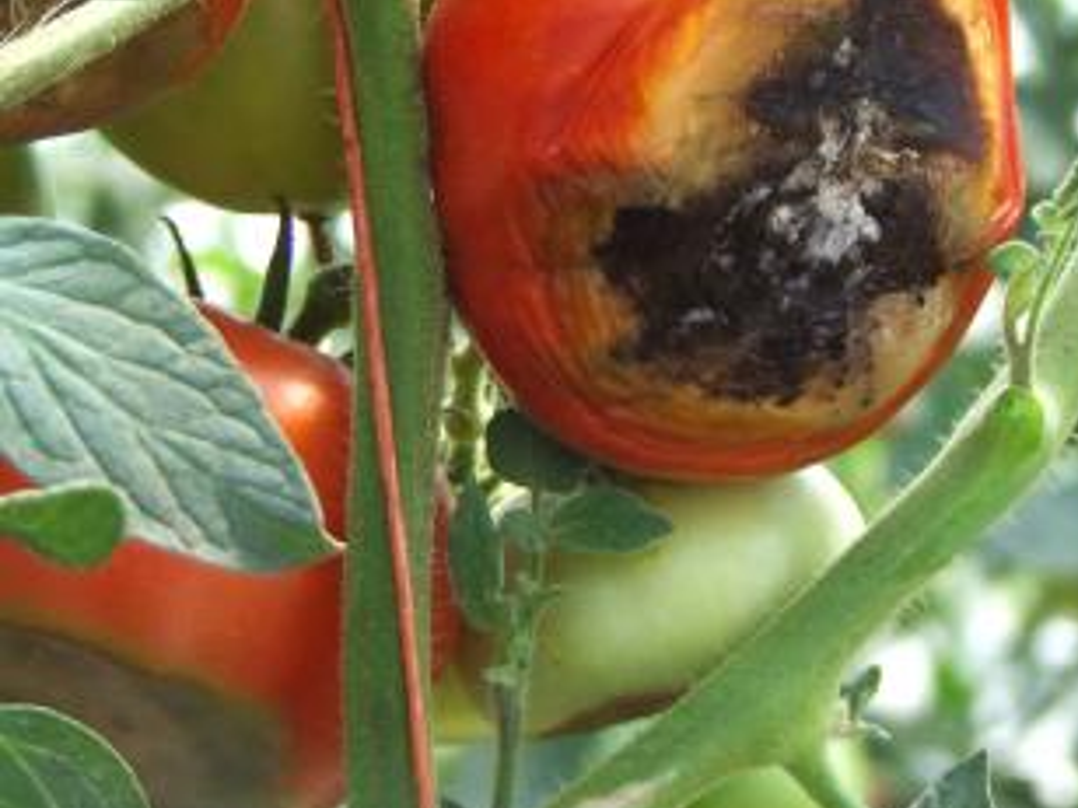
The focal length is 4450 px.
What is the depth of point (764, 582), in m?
0.477
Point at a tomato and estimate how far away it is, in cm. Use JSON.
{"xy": [722, 103], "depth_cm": 43.8}
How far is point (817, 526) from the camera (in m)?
0.483
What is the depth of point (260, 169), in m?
0.481
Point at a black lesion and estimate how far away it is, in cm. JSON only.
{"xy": [806, 204], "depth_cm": 44.1}
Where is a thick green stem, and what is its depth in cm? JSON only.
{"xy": [796, 645], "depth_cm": 45.8}
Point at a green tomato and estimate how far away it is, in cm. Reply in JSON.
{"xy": [285, 12], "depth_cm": 47.0}
